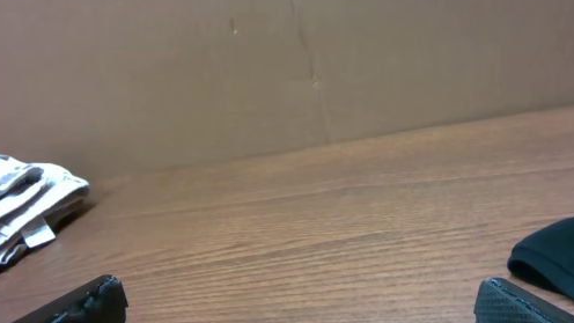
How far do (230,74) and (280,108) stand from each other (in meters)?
0.098

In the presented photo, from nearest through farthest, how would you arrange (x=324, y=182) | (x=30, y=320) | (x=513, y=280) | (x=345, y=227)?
1. (x=30, y=320)
2. (x=513, y=280)
3. (x=345, y=227)
4. (x=324, y=182)

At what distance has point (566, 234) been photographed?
307 mm

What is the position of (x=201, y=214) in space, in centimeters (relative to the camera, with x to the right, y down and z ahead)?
(-12.3, 7.7, 55.0)

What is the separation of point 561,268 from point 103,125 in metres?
0.740

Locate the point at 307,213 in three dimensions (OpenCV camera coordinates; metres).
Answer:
(0.026, 0.066, 0.477)

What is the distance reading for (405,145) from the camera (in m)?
0.569

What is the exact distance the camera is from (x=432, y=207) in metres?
0.416

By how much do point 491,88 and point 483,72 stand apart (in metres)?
0.030

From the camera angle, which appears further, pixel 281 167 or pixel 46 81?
pixel 46 81

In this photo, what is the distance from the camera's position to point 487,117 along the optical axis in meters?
0.573

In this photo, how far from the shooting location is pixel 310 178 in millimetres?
557

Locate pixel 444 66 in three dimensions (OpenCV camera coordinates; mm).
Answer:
(234, -141, 546)

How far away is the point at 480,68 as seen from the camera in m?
0.538

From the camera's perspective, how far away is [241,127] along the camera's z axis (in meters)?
0.671

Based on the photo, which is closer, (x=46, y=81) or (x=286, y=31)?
(x=286, y=31)

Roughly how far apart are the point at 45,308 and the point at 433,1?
55.4 cm

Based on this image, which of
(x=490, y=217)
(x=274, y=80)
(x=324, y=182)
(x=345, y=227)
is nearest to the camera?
(x=490, y=217)

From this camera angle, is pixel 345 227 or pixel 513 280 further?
pixel 345 227

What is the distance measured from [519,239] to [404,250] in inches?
4.13

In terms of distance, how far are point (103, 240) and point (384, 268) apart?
42.1 centimetres

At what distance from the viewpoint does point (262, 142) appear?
26.71 inches

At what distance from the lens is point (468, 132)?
1.806 feet
